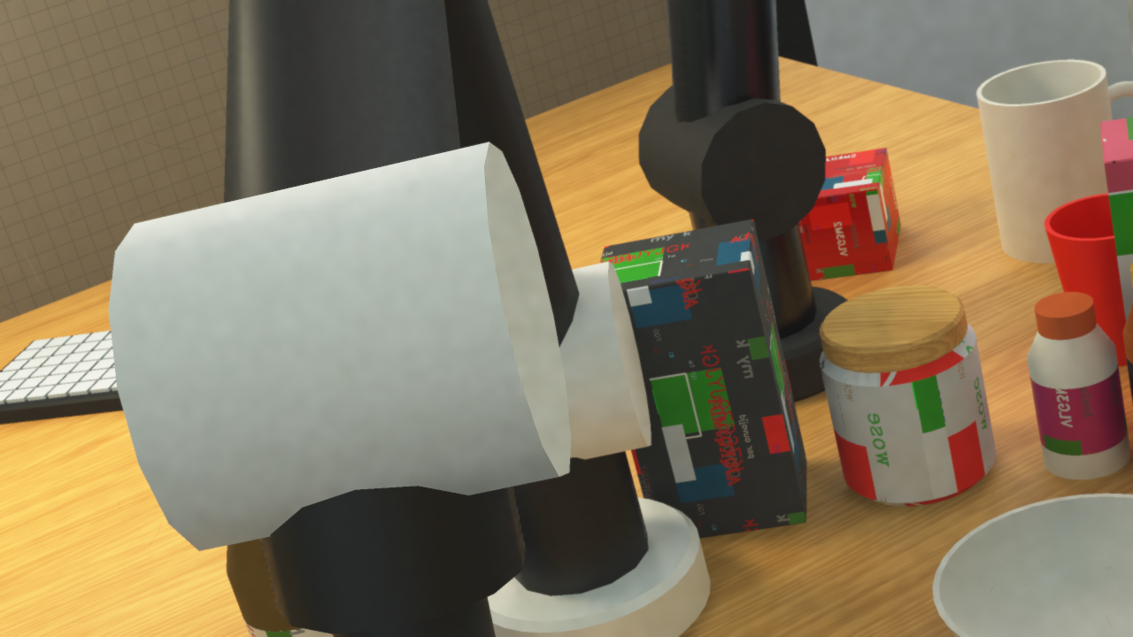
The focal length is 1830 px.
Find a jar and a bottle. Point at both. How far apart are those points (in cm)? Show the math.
Jar: at (906, 395), depth ≈ 95.8 cm
Bottle: at (1076, 390), depth ≈ 95.2 cm
Difference across the image ≈ 8.7 cm
Depth difference = 95.8 − 95.2 = 0.6 cm
Total distance = √(difference across the image² + depth difference²) = √(8.7² + 0.6²) = 8.7 cm
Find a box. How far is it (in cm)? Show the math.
Position in the image: (712, 380)
Opposite edges: (678, 232), (733, 533)
Size in the image = √((733 − 678)² + (533 − 232)²) = 306 px
Real size ≈ 16.8 cm
Distance from the camera = focal length × real size ÷ size in the image = 1830 × 16.8 ÷ 306 = 100.5 cm
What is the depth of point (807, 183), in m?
1.098
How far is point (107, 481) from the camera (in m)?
1.280
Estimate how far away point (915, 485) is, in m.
0.979
